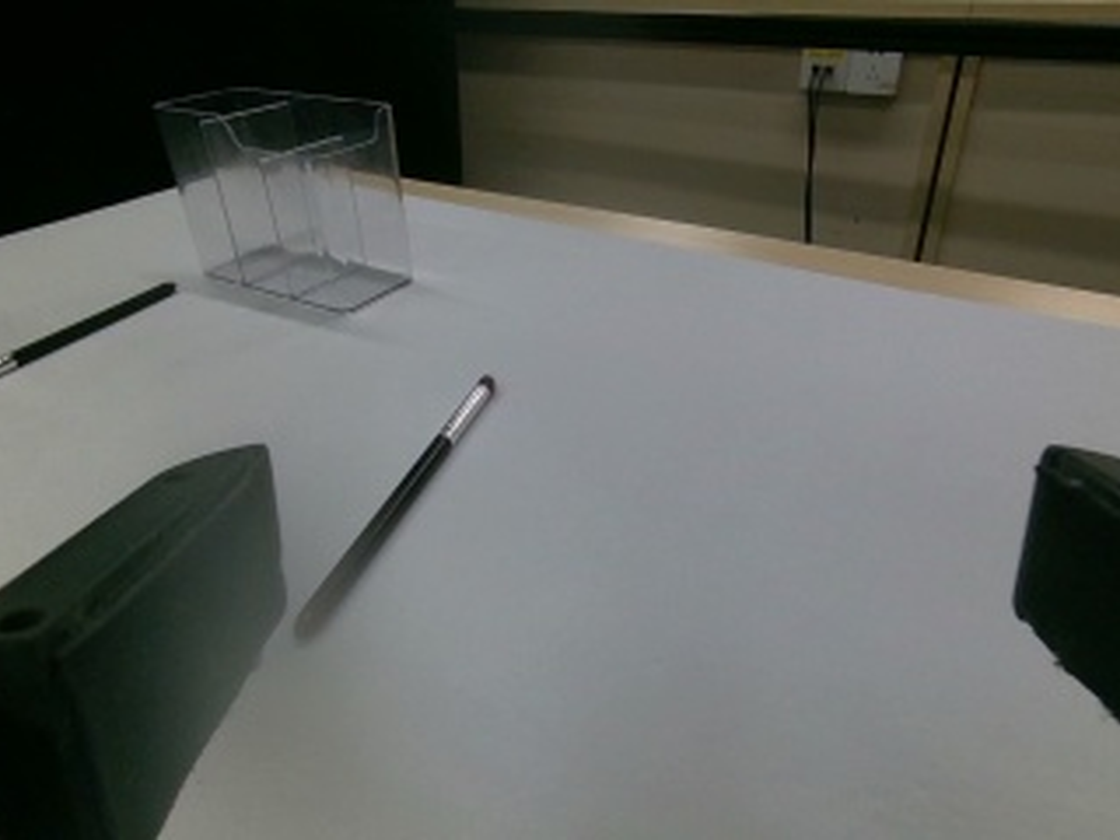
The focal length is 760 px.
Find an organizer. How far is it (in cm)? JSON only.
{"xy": [285, 162], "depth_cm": 37.9}
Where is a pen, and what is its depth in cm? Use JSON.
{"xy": [355, 558], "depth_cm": 24.8}
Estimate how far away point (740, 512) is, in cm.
26.8
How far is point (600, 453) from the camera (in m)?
0.300
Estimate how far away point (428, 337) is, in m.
0.392
